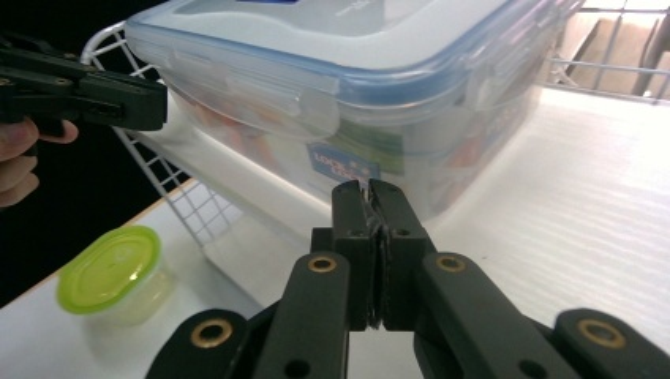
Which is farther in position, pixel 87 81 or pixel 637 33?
pixel 637 33

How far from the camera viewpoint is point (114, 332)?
14.24 inches

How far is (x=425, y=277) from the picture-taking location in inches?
2.73

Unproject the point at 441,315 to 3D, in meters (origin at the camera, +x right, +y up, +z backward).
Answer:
(0.019, -0.023, -0.062)

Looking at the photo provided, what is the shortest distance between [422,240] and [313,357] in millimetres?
39

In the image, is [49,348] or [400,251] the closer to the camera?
[400,251]

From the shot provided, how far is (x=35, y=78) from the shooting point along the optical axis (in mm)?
202

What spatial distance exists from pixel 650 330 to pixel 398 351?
0.180 metres

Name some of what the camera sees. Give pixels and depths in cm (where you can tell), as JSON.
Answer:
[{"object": "blue-rimmed clip lid", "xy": [356, 87]}, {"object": "green lid", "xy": [109, 273], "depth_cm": 34.3}]

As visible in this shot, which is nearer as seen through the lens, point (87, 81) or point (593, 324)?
point (593, 324)

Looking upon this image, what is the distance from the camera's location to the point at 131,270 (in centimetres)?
34.0

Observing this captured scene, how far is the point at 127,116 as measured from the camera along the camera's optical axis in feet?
0.727

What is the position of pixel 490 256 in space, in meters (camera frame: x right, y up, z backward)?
(0.141, -0.061, -0.310)

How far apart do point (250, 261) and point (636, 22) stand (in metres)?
2.329

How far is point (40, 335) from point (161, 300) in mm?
141

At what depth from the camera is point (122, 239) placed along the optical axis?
1.228 feet

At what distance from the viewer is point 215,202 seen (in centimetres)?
47.3

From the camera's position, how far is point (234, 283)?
1.206 feet
